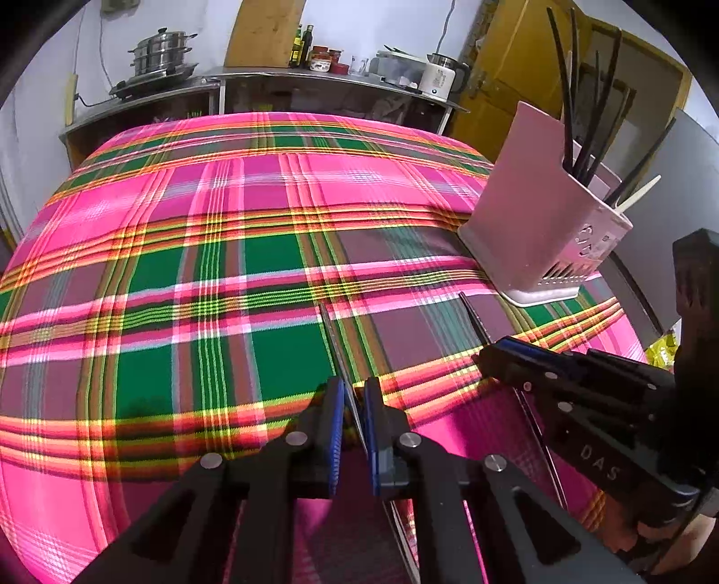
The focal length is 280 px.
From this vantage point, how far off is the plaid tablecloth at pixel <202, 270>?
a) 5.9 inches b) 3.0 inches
a

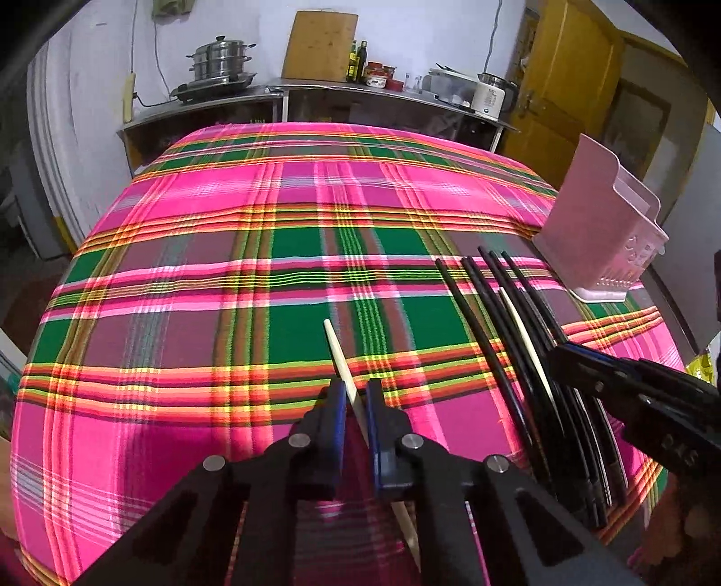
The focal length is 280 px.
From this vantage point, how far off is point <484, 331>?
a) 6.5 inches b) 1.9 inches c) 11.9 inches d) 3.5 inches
a

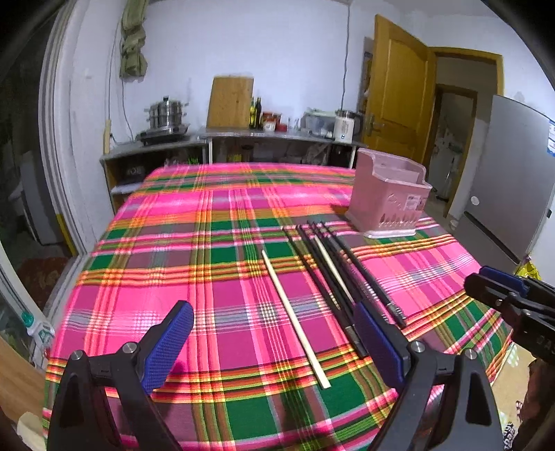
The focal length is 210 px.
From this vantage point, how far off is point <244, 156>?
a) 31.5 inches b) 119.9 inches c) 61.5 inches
c

